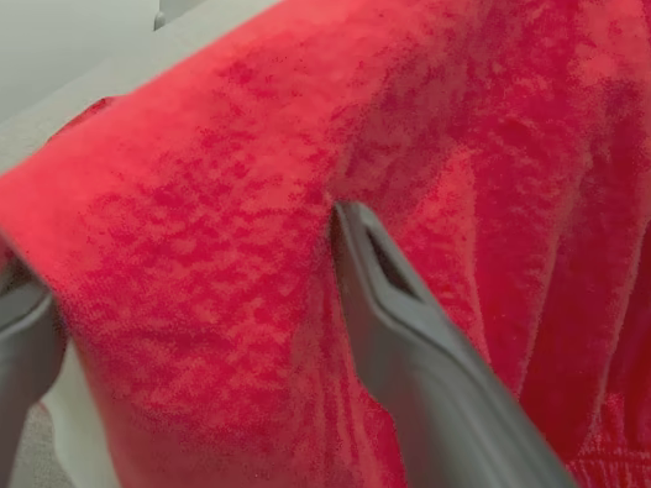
**Judging from the image, how far is pixel 378,253 from pixel 645,463?
[1] 0.23 m [2] 0.13 m [3] 0.07 m**
2

**Judging from the image, how far is pixel 68,43 from pixel 483,475?
[1] 0.54 m [2] 0.27 m [3] 1.09 m**
3

**Judging from the image, how far is pixel 110,10 from pixel 53,0?
[1] 0.23 m [2] 0.13 m**
1

